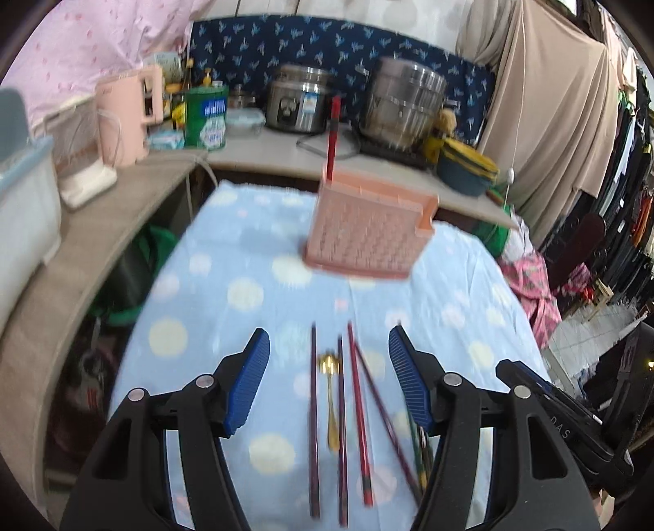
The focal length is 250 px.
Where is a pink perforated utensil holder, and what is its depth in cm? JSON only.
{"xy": [368, 232], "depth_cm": 34.2}
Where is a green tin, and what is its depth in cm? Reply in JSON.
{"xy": [206, 116], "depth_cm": 52.1}
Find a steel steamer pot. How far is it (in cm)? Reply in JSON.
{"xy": [403, 105], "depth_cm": 65.5}
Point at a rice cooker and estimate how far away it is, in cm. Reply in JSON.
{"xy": [300, 101], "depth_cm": 71.8}
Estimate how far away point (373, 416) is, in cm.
24.6
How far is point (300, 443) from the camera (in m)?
0.209
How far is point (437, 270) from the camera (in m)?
0.461
